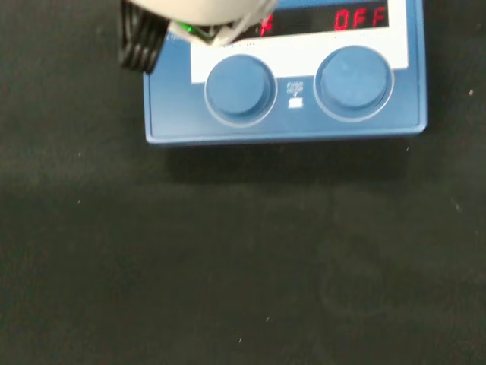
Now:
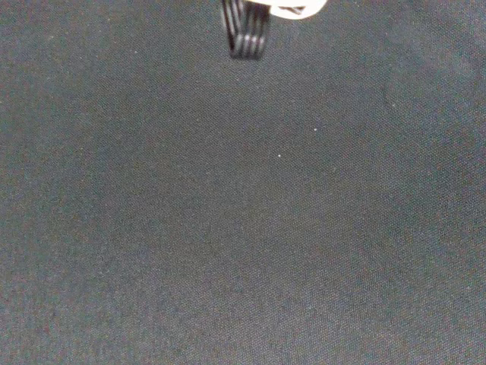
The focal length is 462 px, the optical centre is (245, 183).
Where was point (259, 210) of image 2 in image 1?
out of view
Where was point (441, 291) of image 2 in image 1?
out of view
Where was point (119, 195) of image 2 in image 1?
out of view
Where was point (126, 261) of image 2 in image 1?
out of view
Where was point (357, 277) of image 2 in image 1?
out of view
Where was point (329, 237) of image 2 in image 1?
out of view
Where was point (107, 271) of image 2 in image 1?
out of view
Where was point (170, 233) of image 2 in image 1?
out of view
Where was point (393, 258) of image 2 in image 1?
out of view
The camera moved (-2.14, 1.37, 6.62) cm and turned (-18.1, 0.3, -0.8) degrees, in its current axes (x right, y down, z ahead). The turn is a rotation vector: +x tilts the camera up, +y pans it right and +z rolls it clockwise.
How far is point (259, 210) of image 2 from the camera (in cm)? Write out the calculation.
In image 1: out of view, so can't triangulate
Estimated depth: about 19.3 cm
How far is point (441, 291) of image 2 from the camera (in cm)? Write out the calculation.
In image 1: out of view, so can't triangulate
Estimated depth: about 18.1 cm
